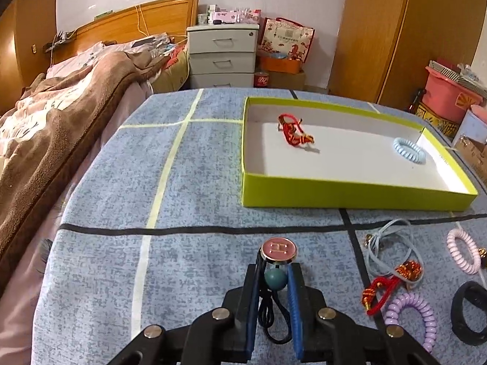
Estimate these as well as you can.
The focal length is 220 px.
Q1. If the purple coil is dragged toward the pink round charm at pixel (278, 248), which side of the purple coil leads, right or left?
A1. Left

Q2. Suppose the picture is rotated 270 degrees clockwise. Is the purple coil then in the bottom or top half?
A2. Top

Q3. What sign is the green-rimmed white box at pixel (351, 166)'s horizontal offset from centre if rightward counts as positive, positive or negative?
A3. Positive

